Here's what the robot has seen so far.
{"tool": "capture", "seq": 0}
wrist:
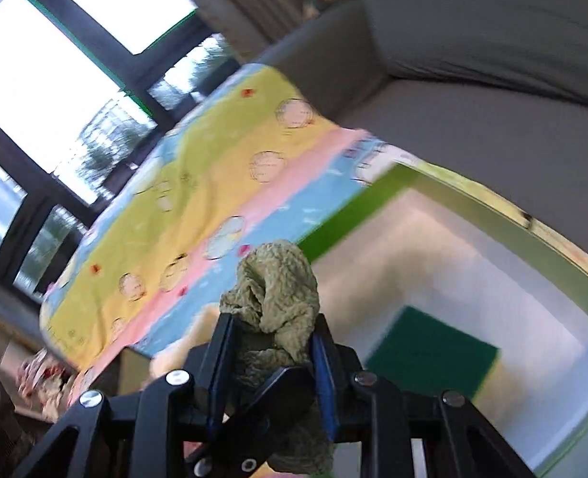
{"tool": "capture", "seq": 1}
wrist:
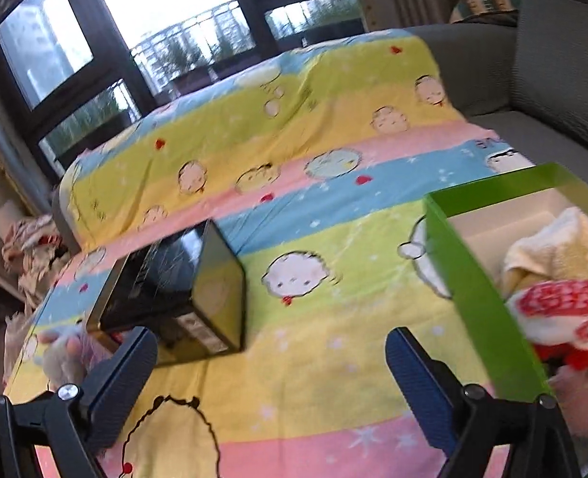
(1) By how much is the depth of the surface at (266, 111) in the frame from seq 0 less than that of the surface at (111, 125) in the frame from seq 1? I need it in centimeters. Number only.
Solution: 54.1
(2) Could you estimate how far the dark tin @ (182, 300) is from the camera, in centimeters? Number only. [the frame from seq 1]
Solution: 21.9
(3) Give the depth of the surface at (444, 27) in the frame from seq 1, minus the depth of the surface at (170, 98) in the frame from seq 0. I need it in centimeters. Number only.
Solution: -57.0
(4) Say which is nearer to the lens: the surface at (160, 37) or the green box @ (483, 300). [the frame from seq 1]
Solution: green box @ (483, 300)
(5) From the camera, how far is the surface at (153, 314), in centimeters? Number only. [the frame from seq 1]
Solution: 22.5
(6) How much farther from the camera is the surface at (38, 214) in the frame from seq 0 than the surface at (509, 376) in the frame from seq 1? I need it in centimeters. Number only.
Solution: 84.0
